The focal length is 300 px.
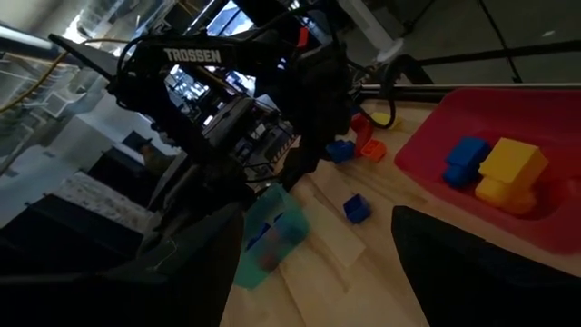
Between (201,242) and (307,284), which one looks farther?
(307,284)

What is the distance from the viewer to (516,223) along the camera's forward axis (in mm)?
229

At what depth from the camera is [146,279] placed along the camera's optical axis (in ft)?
0.182

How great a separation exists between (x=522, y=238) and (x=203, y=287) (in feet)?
0.988

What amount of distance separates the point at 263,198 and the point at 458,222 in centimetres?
38.5

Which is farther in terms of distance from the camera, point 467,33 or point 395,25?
point 395,25

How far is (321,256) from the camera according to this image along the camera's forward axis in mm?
462

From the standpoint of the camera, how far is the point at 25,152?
14.083 feet

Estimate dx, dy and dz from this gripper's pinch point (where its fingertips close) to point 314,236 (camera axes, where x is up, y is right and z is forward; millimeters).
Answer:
(-105, 27, 399)

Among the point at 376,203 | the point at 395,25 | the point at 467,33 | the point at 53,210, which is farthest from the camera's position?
the point at 53,210

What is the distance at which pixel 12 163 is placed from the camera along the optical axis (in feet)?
13.527

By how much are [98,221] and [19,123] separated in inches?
72.91

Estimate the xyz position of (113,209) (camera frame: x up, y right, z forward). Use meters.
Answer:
(-0.625, -2.521, 4.114)

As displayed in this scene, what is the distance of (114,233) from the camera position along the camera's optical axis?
379.3cm

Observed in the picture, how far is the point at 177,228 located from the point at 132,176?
3.844 meters

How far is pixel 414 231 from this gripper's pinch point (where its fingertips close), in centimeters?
3.3

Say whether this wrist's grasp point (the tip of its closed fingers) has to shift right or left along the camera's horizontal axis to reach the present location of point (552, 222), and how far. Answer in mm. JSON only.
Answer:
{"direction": "right", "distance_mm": 175}

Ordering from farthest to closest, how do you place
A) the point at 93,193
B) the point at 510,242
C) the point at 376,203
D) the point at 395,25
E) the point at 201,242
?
the point at 93,193
the point at 395,25
the point at 376,203
the point at 510,242
the point at 201,242

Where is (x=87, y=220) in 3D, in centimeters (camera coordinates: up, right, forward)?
(-69.5, -258.4, 366.7)

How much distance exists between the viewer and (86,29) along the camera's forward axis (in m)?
3.591

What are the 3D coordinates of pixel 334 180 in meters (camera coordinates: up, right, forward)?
(-0.030, 0.081, 0.573)

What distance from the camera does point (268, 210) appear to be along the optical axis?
24.90 inches

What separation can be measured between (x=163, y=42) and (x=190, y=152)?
21.3cm

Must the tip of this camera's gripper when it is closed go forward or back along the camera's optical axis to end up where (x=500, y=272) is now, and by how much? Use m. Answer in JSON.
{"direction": "back", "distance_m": 0.050}

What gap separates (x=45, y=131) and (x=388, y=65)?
17.432 ft

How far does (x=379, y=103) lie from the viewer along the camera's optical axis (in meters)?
0.630

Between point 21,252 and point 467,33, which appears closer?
point 467,33
